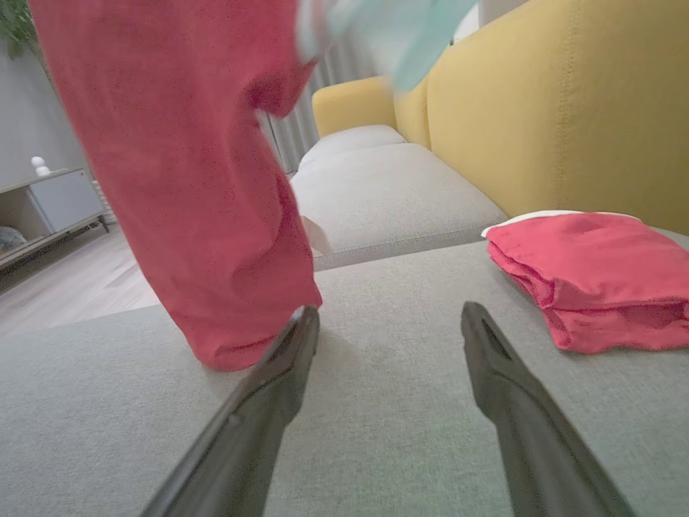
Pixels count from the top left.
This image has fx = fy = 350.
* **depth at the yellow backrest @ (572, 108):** 47.5 cm
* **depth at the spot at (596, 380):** 19.7 cm
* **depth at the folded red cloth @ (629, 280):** 23.0 cm
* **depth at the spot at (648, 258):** 24.4 cm
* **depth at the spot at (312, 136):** 353.9 cm
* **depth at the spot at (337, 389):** 23.8 cm
